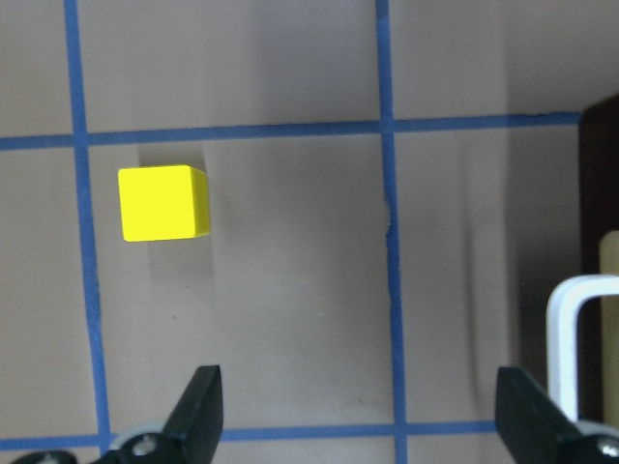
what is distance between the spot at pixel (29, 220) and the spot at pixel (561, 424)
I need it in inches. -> 14.9 inches
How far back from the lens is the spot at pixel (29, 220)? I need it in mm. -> 353 millimeters
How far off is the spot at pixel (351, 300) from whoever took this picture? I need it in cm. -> 36.0 centimeters
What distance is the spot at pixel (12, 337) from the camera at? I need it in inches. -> 14.2 inches
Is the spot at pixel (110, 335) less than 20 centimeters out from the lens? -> No
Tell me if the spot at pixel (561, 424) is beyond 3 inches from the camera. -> Yes
